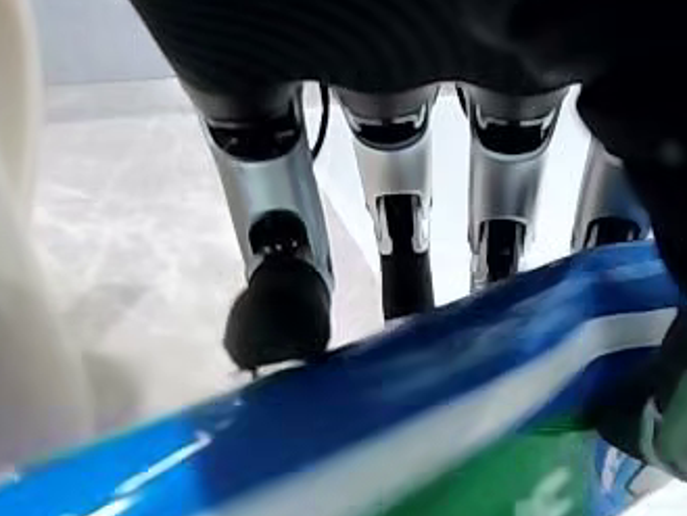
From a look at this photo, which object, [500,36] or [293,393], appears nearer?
[500,36]

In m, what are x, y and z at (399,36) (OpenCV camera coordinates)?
(0.007, -0.026, 0.082)

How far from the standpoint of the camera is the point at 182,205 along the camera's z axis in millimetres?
344

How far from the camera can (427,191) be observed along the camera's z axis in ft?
0.564

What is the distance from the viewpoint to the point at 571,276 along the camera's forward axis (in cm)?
12.5

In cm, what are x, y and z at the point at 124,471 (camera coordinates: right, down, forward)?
(-2.9, 2.9, 9.1)

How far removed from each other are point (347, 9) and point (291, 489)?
0.064 m

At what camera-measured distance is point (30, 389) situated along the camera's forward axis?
18.2 cm

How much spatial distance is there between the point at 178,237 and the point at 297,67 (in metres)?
0.240

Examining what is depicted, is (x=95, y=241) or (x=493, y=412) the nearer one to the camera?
(x=493, y=412)

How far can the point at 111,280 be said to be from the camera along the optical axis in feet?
0.947

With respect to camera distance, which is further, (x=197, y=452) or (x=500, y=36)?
(x=197, y=452)

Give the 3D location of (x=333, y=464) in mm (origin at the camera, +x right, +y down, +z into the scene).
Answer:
(-2, 32, 99)

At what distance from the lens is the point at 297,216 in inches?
5.42

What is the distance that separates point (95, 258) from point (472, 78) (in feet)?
0.799

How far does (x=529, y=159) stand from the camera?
0.481 feet

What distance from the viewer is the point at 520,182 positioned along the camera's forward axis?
0.152 meters

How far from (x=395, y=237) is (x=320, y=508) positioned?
3.53 inches

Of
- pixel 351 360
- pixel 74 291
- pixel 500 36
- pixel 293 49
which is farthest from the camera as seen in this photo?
pixel 74 291

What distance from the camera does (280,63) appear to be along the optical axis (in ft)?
0.295

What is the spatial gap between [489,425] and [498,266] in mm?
65

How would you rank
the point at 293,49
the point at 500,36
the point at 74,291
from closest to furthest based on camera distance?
the point at 500,36, the point at 293,49, the point at 74,291

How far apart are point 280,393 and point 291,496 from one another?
0.056ft
